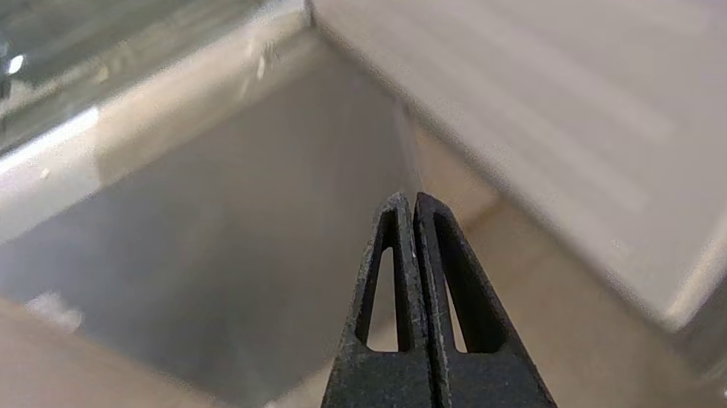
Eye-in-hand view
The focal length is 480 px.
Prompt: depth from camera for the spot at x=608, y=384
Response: 99.7 centimetres

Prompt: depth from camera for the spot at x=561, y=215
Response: 34.1 centimetres

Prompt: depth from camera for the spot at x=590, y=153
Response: 28.2 centimetres

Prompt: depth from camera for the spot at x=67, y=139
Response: 63.0 centimetres

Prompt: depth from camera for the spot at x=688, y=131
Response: 21.8 centimetres

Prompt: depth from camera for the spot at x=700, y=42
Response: 18.9 centimetres

